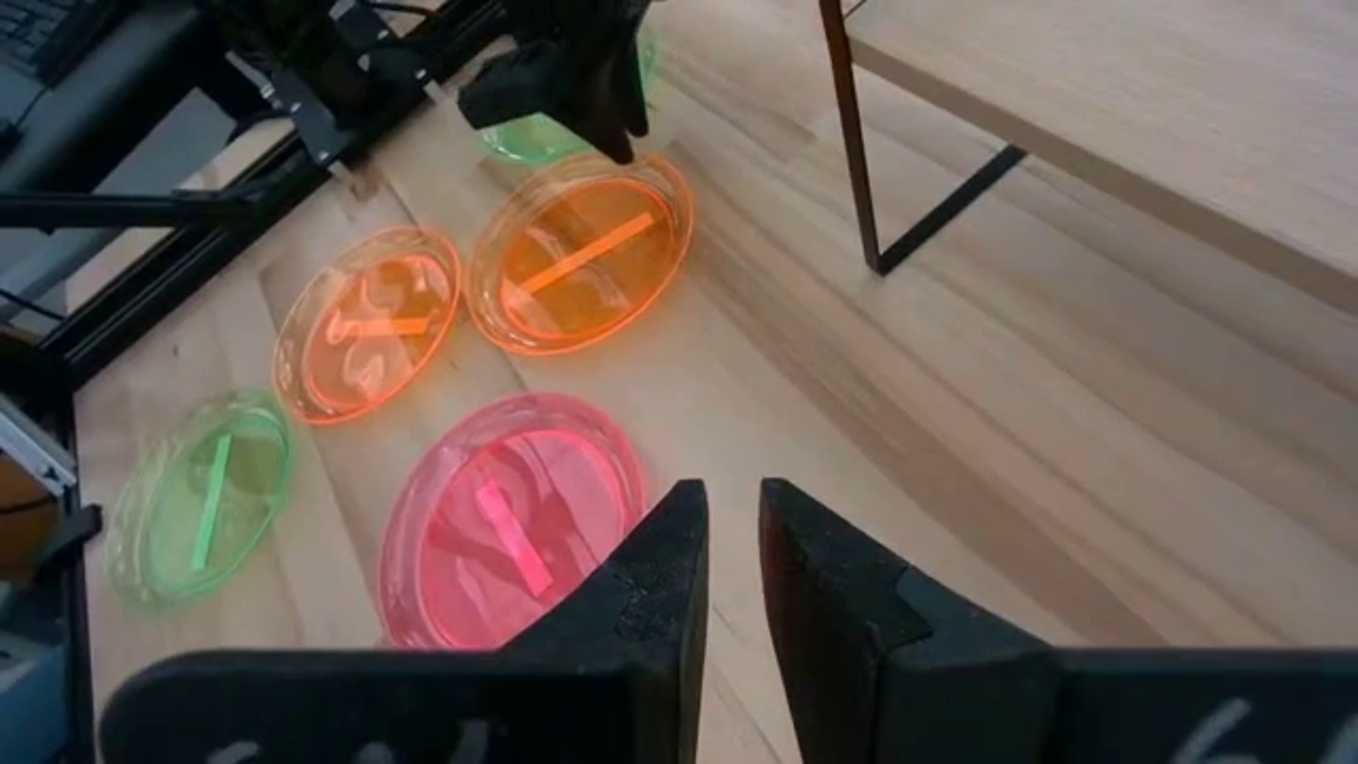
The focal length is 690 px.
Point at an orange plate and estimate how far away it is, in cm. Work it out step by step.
Pixel: (370, 317)
Endpoints: (288, 404), (449, 243)
Size in pixels = √((449 − 288)² + (404 − 243)²) = 228 px
Physical size ≈ 15.9 cm
Depth = focal length × physical size ÷ size in pixels = 690 × 15.9 ÷ 228 = 48.1 cm
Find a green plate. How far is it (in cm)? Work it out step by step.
Pixel: (204, 495)
Endpoints: (121, 591), (281, 412)
Size in pixels = √((281 − 121)² + (591 − 412)²) = 240 px
Physical size ≈ 15.5 cm
Depth = focal length × physical size ÷ size in pixels = 690 × 15.5 ÷ 240 = 44.6 cm
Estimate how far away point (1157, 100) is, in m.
0.18
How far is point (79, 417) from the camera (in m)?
0.57
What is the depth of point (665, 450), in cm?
35.4
